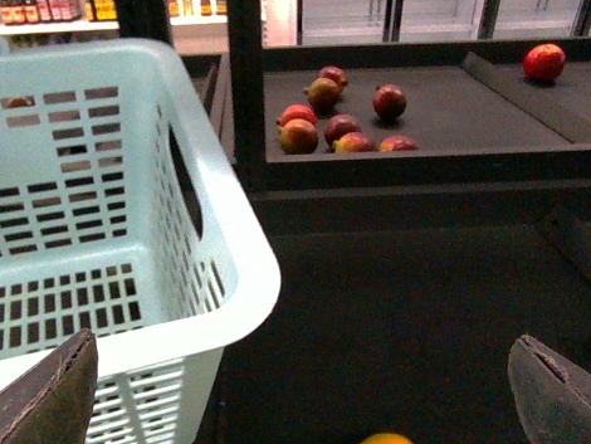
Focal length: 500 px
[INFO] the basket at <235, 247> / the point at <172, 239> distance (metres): 0.141
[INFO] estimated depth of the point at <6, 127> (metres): 0.369
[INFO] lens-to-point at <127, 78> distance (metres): 0.383
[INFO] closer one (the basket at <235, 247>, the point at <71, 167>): basket at <235, 247>
